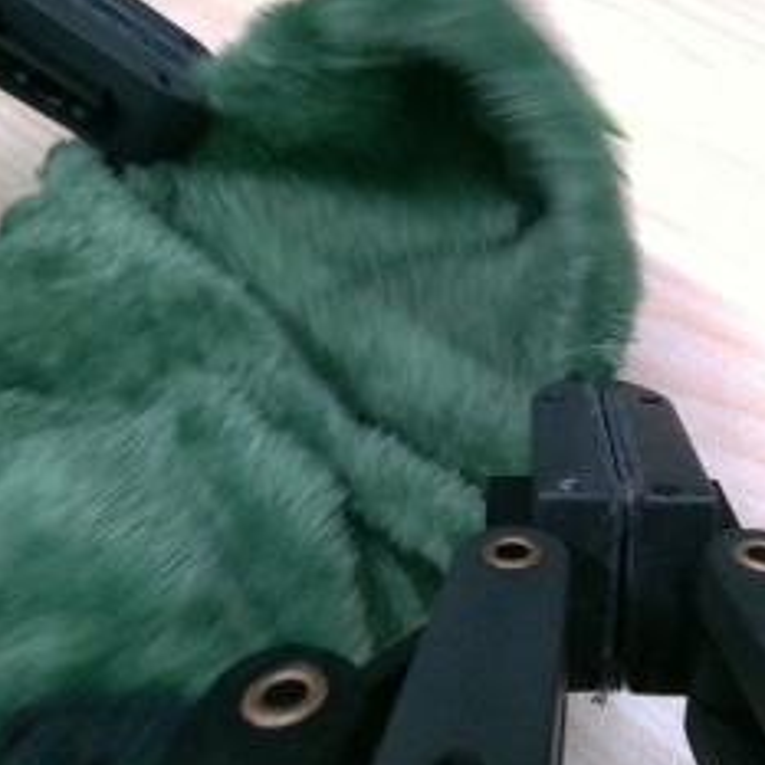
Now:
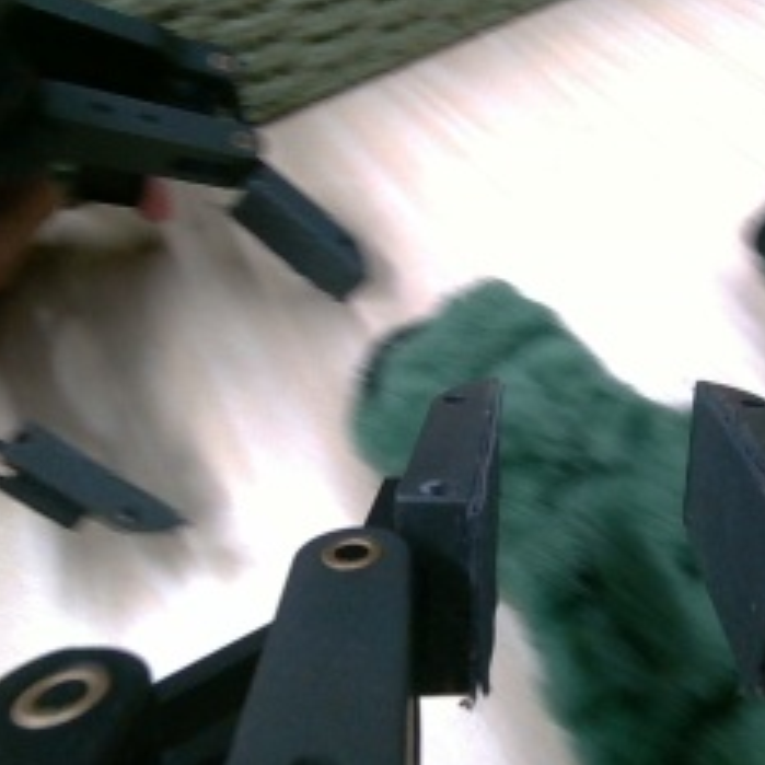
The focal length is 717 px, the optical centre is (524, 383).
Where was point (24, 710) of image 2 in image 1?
on the gripper
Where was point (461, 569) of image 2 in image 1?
on the gripper
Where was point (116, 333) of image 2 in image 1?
out of view
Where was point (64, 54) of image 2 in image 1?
out of view
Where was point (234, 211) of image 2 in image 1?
out of view
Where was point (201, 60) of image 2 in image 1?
out of view
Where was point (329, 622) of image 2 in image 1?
on the gripper
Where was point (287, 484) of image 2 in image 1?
out of view
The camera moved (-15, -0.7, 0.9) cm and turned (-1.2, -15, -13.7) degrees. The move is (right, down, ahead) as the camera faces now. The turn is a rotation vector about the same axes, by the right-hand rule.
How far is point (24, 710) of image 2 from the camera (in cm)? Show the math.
In image 1: it moves with the camera, so can't triangulate
Depth by eye ≈ 4.9 cm
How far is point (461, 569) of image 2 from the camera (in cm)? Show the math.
In image 1: it moves with the camera, so can't triangulate
Depth by eye ≈ 7.1 cm
